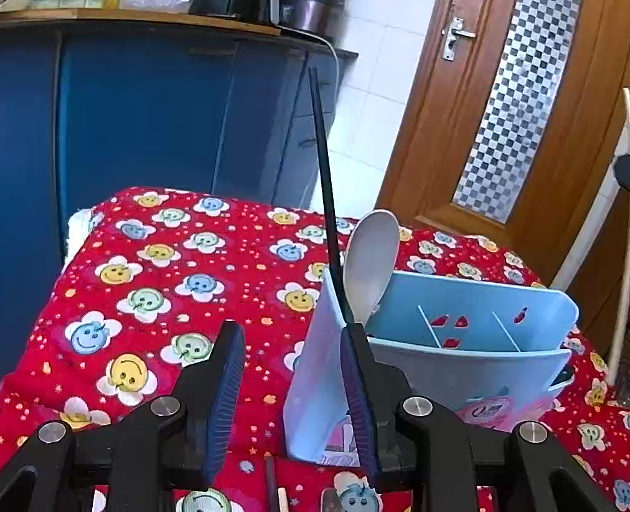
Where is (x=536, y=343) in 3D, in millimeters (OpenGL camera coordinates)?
(176, -71, -263)

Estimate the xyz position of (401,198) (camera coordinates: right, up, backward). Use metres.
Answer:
(0.367, 0.241, -1.594)

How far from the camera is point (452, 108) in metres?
1.359

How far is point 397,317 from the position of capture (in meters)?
0.232

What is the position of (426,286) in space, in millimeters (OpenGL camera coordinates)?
(67, -19, -224)

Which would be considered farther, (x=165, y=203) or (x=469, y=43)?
(x=469, y=43)

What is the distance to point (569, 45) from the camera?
1.065 m

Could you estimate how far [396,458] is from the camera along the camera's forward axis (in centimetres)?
6.9

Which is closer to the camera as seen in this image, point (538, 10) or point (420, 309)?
point (420, 309)

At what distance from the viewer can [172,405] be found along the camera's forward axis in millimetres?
77

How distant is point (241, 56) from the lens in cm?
84.0

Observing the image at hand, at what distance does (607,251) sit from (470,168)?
25.54 inches

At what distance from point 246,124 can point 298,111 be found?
31.4cm

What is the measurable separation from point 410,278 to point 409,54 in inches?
56.32

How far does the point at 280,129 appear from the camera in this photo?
1.213 metres

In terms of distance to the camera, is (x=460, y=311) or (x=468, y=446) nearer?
(x=468, y=446)

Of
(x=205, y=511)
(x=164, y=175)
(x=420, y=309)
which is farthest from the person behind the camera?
(x=164, y=175)

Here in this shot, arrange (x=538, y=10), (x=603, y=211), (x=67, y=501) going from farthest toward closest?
(x=603, y=211) > (x=538, y=10) > (x=67, y=501)

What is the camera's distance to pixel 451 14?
1197 millimetres

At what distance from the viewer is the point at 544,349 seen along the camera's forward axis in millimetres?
257

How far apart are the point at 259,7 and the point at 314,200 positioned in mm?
960

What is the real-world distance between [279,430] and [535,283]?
0.434 metres

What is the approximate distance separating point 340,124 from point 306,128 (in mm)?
263
